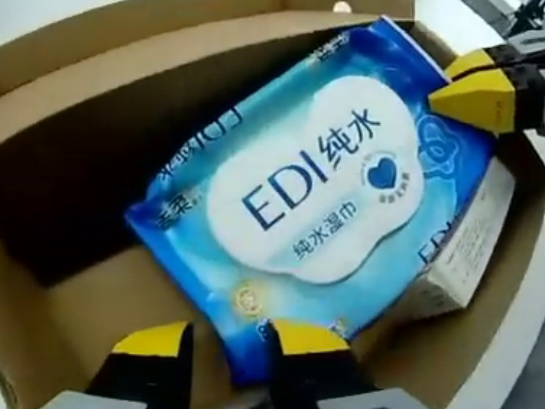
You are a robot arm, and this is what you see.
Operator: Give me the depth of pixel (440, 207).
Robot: The camera is 0.134 metres from pixel (440, 207).
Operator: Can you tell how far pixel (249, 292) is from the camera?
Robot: 0.126 metres.
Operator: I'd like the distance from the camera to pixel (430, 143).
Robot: 0.137 metres.
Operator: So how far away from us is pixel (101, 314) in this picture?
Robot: It's 0.135 metres away.
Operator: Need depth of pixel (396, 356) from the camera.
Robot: Pixel (396, 356) sits about 0.132 metres away.
